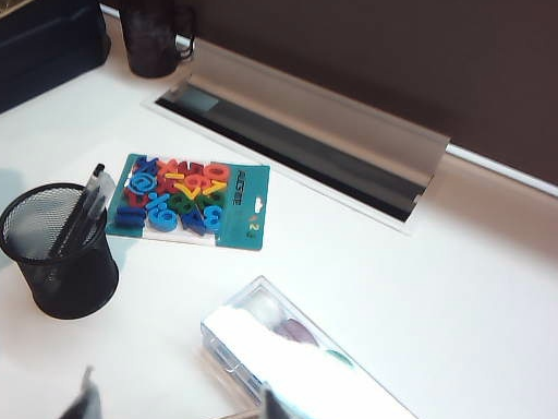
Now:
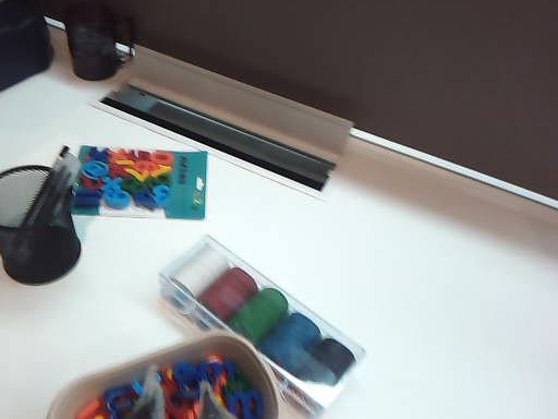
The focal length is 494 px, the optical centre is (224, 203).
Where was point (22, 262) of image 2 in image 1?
[50, 292]
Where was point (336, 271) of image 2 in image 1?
[419, 329]
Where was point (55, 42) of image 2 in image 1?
[111, 33]
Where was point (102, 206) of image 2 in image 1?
[146, 227]
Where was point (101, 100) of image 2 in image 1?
[156, 102]
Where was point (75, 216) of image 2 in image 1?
[115, 238]
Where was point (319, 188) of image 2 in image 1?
[403, 218]
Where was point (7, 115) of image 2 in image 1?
[55, 115]
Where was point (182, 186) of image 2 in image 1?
[238, 207]
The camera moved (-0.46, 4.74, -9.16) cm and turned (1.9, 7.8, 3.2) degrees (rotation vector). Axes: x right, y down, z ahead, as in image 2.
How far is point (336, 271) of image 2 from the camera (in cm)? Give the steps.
In image 1: (419, 329)
Lens distortion: small
With the camera's turn undone = (419, 329) rotated by (-1.9, -7.8, -3.2) degrees = (353, 332)
Disparity in y = 332 - 271 = 61 px
Pixels from centre = 332 - 203 = 129 px
Depth = (focal length * move down - pixels from centre * move ahead) / disparity = (494 * 4.74 - 129 * (-9.16)) / 61 = (2341.56 - (-1181.64)) / 61 = 3523.2 / 61 = 57.8 cm
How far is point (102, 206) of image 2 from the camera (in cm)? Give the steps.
In image 1: (146, 227)
Lens distortion: small
With the camera's turn undone = (146, 227) rotated by (-1.9, -7.8, -3.2) degrees = (77, 251)
Disparity in y = 251 - 206 = 45 px
Pixels from centre = 251 - 203 = 48 px
Depth = (focal length * move down - pixels from centre * move ahead) / disparity = (494 * 4.74 - 48 * (-9.16)) / 45 = (2341.56 - (-439.68)) / 45 = 2781.24 / 45 = 61.8 cm
